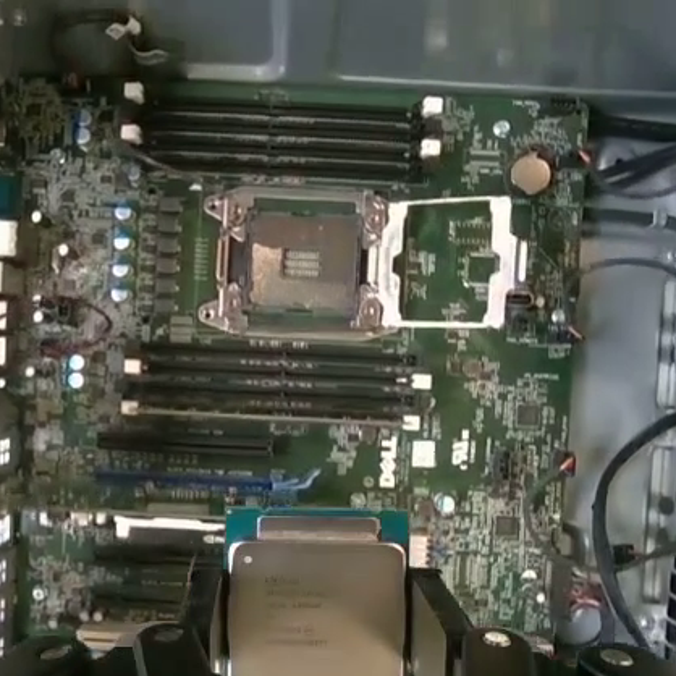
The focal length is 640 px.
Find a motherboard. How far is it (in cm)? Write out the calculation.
Position in the image: (299, 291)
Edges: (18, 356), (570, 366)
Span in the image = √((570 − 18)² + (366 − 356)²) = 552 px
Actual span ≈ 28.5 cm
Depth = focal length × actual span / span in the image = 640 × 28.5 / 552 = 33.0 cm
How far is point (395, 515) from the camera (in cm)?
16.2
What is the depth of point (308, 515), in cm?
16.1
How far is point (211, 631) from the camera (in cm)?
12.5
